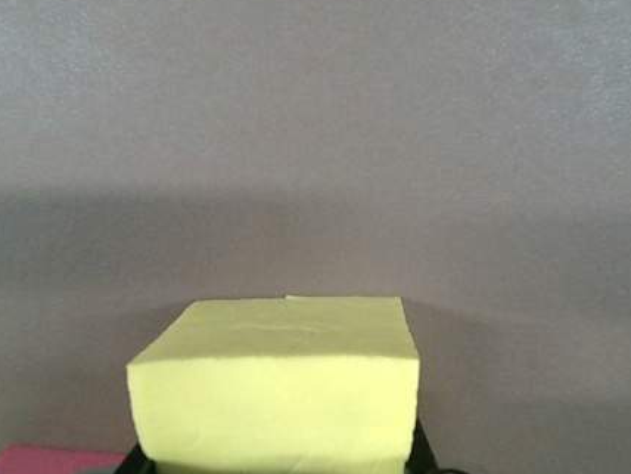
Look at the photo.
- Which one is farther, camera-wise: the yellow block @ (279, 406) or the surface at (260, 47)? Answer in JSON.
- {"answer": "surface at (260, 47)"}
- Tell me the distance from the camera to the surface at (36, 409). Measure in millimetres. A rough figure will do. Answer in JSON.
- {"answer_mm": 198}
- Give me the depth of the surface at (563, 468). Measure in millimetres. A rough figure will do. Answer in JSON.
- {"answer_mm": 185}
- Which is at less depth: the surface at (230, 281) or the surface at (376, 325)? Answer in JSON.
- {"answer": "surface at (376, 325)"}
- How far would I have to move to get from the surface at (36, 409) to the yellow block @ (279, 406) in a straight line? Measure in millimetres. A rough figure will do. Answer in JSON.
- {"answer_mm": 118}
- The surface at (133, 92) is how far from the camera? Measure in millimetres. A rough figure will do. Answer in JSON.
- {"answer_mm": 176}
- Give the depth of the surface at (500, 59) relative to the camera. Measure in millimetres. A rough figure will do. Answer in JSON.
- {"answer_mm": 165}
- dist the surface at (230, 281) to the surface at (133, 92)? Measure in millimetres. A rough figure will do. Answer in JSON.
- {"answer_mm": 66}
